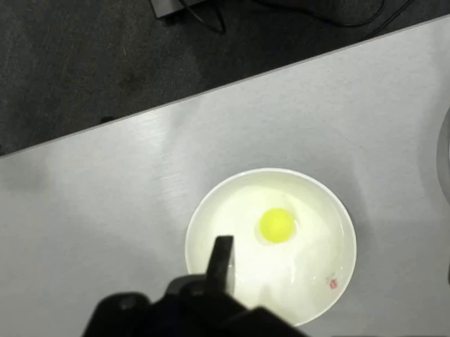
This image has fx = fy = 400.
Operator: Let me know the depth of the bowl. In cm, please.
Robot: 45.8 centimetres
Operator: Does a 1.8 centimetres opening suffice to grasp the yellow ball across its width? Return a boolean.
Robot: false
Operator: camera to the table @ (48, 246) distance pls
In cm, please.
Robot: 49.7 centimetres
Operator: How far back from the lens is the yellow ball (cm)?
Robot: 44.5 centimetres
